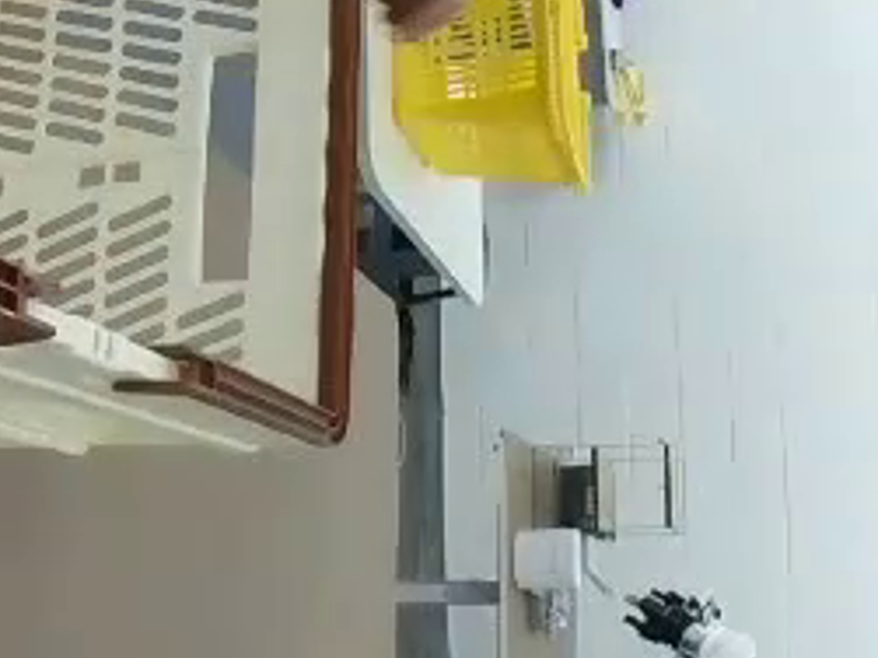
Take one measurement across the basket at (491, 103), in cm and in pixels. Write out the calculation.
Physical size ≈ 21.0 cm
Opposite edges: (397, 64), (578, 64)
Size in the image = 578 - 397 = 181 px
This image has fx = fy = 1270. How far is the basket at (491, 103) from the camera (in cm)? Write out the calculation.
Distance from the camera = focal length · physical size / size in the image = 1270 · 21.0 / 181 = 147.3 cm
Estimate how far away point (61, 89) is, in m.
0.562
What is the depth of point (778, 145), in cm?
441.4
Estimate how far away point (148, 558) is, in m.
0.777
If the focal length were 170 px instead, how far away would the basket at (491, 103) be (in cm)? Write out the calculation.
Distance from the camera = focal length · physical size / size in the image = 170 · 21.0 / 181 = 19.7 cm
